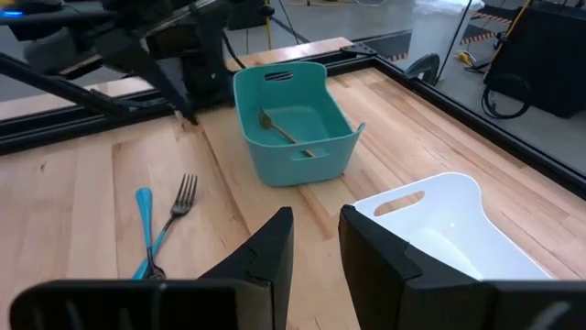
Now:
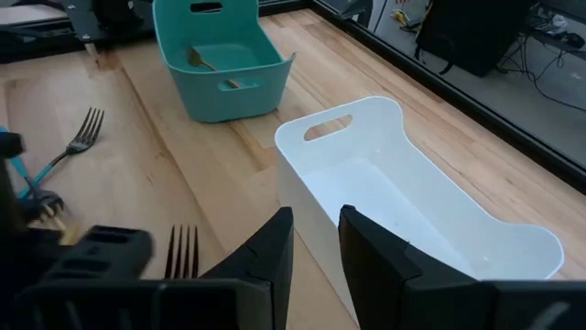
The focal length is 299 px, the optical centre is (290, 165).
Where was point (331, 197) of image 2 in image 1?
hidden
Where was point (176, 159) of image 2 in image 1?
[247, 223]
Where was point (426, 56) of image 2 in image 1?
[496, 96]
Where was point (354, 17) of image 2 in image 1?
[420, 75]
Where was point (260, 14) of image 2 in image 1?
[327, 78]
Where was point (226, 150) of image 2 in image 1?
[294, 216]
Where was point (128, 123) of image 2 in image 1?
[206, 185]
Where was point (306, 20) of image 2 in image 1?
[370, 79]
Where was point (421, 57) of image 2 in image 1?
[491, 98]
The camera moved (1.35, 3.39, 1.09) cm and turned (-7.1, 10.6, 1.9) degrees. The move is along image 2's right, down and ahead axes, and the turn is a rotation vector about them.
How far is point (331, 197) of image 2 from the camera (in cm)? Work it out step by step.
Match in image 1: hidden, so can't triangulate
Estimated depth ≈ 30.7 cm
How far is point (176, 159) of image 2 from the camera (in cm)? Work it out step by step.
Match in image 1: (247, 223)
Lens distortion: small
Without the rotation = (247, 223) rotated by (7.1, -10.6, -1.9) degrees = (191, 189)
Disparity in y = 189 - 159 = 30 px
Pixels from centre = 189 - 165 = 24 px
Depth = (focal length * move down - pixels from centre * move ahead) / disparity = (299 * 3.39 - 24 * 1.09) / 30 = (1013.61 - 26.16) / 30 = 987.45 / 30 = 32.9 cm
